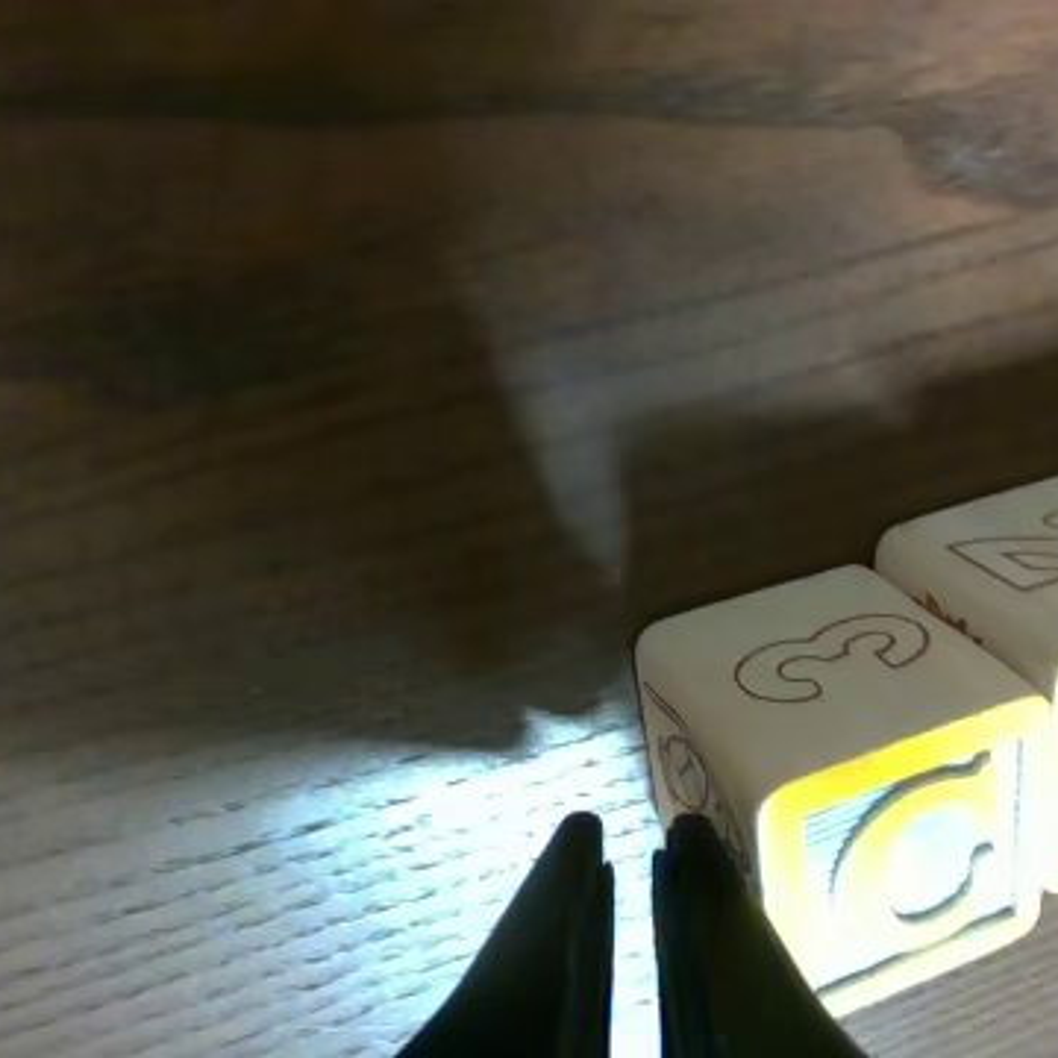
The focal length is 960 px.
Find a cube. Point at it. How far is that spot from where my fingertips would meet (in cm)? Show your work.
Where the fingertips would meet: at (617, 867), depth ≈ 9.5 cm
Cube: at (844, 730), depth ≈ 8.3 cm
Ahead = object depth - fingertip depth = 8.3 - 9.5 = -1.2 cm
Right of the fingertips ≈ 2.0 cm
Down from the fingertips ≈ -1.6 cm
Total distance = √(ahead² + right² + down²) = √((-1.2)² + 2.0² + (-1.6)²) = 2.8 cm
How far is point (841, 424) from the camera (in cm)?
10.4
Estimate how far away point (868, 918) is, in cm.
8.5
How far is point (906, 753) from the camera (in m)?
0.08
